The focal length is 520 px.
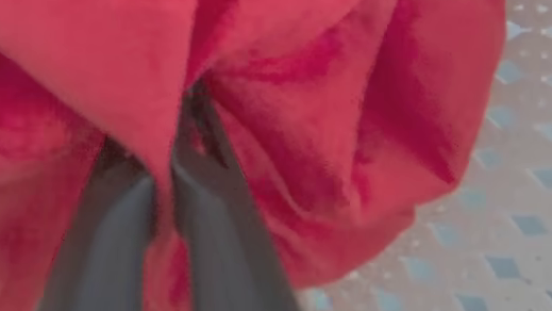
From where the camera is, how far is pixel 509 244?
0.146 metres

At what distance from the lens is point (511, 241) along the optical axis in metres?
0.146

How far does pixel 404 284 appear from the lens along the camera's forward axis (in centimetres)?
15.4

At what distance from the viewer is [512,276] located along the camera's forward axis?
143 mm

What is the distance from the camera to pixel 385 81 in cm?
13.3

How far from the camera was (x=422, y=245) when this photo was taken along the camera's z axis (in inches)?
6.17

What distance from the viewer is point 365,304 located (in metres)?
0.156

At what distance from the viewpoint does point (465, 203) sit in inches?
6.11
